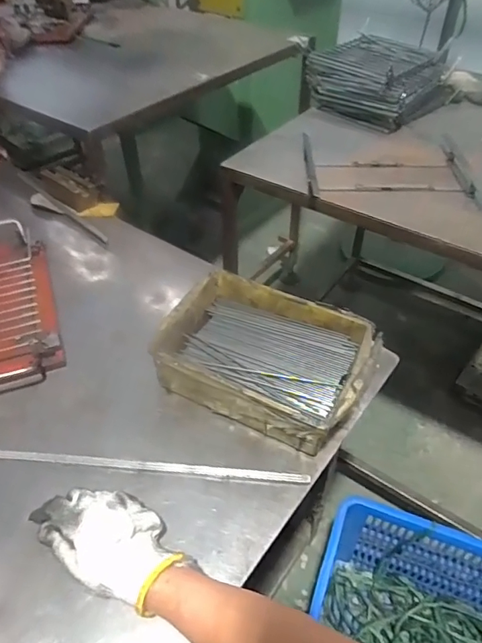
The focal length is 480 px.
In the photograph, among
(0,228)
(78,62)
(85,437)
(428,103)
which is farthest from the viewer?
(78,62)

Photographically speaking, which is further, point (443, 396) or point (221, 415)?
point (443, 396)

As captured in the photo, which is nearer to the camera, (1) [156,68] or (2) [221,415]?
(2) [221,415]

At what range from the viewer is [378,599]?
1055 mm

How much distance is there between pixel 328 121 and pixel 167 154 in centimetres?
148.3

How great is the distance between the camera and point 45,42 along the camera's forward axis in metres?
1.263

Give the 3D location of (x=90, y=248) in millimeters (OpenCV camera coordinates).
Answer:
(-274, -134, 872)

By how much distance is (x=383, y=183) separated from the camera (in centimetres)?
81.3

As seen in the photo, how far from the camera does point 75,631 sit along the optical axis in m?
0.441

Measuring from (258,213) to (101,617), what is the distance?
5.667 ft

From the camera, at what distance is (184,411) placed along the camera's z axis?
2.014ft

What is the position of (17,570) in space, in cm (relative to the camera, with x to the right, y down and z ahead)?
(-22.1, 24.6, 47.3)

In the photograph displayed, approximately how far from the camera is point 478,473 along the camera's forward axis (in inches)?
51.06

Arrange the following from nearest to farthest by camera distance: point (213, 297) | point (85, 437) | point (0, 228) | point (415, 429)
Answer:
point (85, 437), point (213, 297), point (0, 228), point (415, 429)

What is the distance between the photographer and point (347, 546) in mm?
1077

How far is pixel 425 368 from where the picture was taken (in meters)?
1.618

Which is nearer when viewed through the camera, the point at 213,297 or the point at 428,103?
the point at 213,297

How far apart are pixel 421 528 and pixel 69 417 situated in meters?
0.699

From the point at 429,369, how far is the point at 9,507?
1.396 meters

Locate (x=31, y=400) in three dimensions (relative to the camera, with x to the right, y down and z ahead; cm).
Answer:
(-26.3, 9.9, 60.4)

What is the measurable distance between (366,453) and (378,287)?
69.2 cm

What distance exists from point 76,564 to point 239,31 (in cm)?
154.1

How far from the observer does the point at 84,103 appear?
4.053 ft
